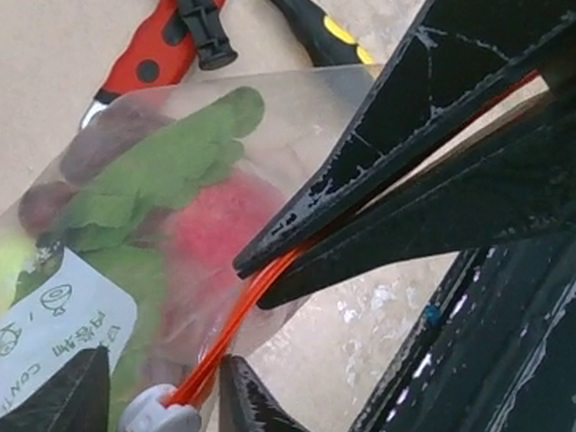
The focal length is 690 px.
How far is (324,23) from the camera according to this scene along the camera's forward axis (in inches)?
16.60

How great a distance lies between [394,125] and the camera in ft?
0.382

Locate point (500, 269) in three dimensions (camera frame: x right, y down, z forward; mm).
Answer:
(134, 35, 465)

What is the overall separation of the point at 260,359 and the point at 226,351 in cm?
26.2

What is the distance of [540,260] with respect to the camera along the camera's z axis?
0.476m

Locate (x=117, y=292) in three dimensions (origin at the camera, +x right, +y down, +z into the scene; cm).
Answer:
(-4.6, 2.0, 17.9)

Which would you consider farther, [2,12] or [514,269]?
[514,269]

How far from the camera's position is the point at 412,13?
0.473 metres

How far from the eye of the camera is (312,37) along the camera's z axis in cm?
42.1

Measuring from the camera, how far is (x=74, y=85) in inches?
15.09

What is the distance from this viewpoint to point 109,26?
0.396 m

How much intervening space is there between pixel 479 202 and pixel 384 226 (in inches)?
0.72

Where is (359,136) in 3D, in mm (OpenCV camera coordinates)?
(12, -13, 121)

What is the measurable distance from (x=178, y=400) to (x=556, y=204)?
3.07 inches

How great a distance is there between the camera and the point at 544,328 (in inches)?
18.39

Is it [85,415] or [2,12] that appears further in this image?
[2,12]

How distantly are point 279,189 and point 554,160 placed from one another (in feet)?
0.277

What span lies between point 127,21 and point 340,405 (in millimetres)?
259

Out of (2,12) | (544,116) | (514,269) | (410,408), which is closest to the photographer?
(544,116)

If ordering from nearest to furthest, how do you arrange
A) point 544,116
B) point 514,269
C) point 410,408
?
point 544,116 → point 410,408 → point 514,269

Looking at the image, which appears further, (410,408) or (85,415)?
(410,408)

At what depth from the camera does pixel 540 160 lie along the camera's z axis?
10.4 centimetres
